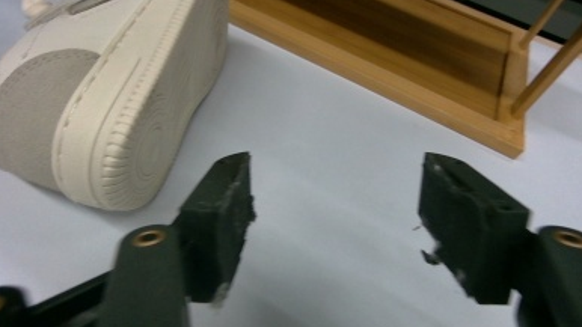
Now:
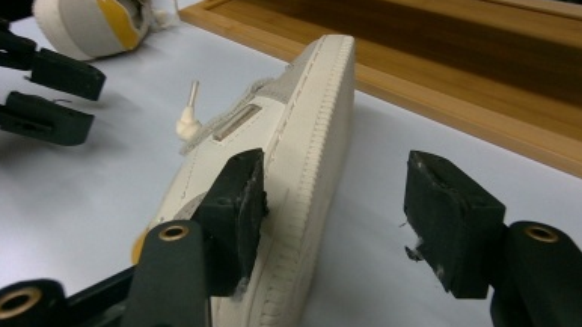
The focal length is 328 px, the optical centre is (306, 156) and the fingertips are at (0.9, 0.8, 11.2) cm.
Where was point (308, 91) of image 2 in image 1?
out of view
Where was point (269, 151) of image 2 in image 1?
[124, 28]
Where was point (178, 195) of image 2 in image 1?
[18, 54]
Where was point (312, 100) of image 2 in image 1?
out of view
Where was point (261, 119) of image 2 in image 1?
[119, 4]
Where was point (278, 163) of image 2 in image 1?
[132, 38]
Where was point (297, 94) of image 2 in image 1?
out of view
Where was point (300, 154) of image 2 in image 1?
[156, 34]
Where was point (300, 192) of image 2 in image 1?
[152, 63]
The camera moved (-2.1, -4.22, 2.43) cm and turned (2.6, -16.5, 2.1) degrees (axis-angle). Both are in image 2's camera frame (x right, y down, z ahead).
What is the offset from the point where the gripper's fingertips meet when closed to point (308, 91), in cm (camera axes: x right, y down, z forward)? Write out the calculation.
Match in image 1: out of view, so can't triangulate
Depth by eye ≈ 14.5 cm
Right of the camera = (x - centre x) * depth / focal length = (308 - 306) * 14.5 / 328 = 0.1 cm
Down from the camera = (y - centre y) * depth / focal length = (91 - 156) * 14.5 / 328 = -2.9 cm
Offset = (right, down, depth) - fingertips = (0.1, -2.9, 14.5) - (0.9, 0.8, 11.2) = (-0.8, -3.7, 3.3) cm
Is that point where the fingertips would close? no
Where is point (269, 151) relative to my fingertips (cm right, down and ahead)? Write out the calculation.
Match in image 1: (124, 28)
Lens distortion: small
Corrected for the turn = (124, 28) rotated by (-2.6, 16.5, -2.1) degrees = (231, 62)
Shift in y = 62 - 151 = -89 px
Pixels from centre = 62 - 156 = -94 px
Depth = (focal length * move down - pixels from centre * move ahead) / shift = (328 * (-4.22) - (-94) * 2.43) / (-89) = (-1384.16 - (-228.42)) / (-89) = -1155.74 / (-89) = 13.0 cm
Right of the camera = (x - centre x) * depth / focal length = (269 - 306) * 13.0 / 328 = -1.5 cm
Down from the camera = (y - centre y) * depth / focal length = (151 - 156) * 13.0 / 328 = -0.2 cm
Offset = (right, down, depth) - fingertips = (-1.5, -0.2, 13.0) - (0.9, 0.8, 11.2) = (-2.4, -1.0, 1.8) cm
Is that point where the fingertips would close? no
